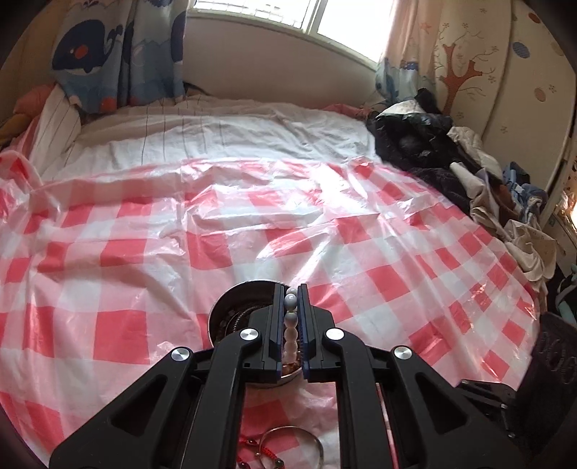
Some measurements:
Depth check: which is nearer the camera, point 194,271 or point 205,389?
point 205,389
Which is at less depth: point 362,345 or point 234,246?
point 362,345
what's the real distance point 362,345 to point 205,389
5.7 centimeters
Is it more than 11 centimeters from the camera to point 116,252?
yes
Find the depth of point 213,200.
33.9 centimeters
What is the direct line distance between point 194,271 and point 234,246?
6.6 centimeters
